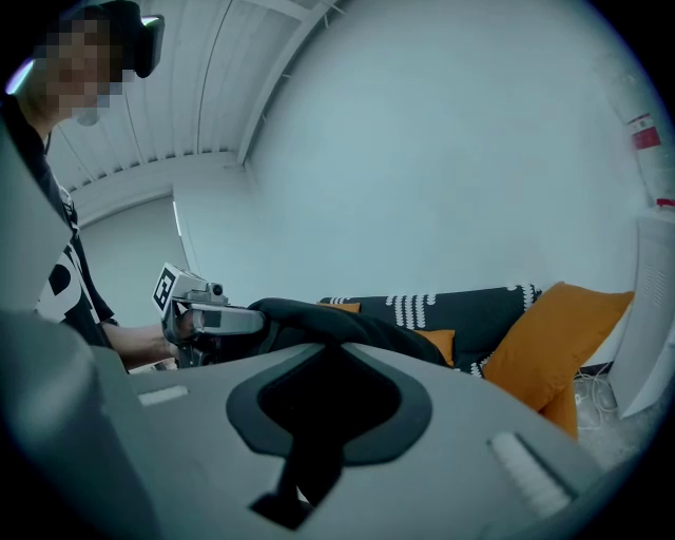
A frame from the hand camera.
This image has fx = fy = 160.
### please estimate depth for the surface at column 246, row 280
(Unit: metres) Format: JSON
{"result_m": 1.78}

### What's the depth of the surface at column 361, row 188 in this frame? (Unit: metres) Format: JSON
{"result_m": 0.91}

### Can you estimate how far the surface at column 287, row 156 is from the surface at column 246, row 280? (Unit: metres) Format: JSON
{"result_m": 1.43}

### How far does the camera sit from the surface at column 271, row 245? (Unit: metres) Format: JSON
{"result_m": 2.03}

